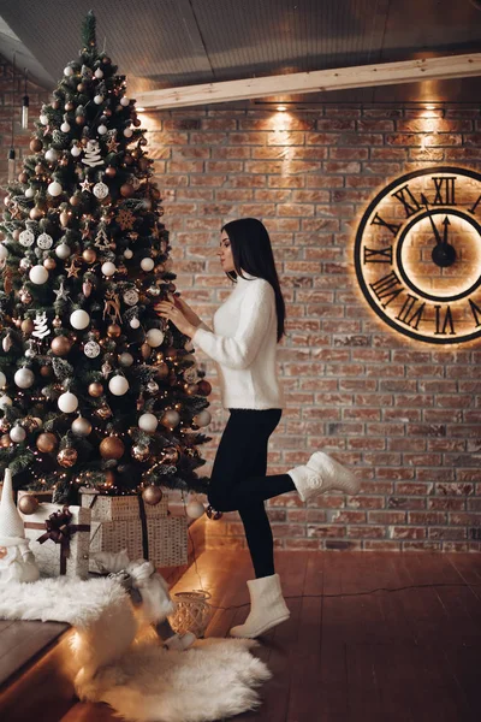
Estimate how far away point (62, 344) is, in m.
2.746
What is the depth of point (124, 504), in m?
2.801
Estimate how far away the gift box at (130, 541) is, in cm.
284.2
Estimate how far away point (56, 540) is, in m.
2.594
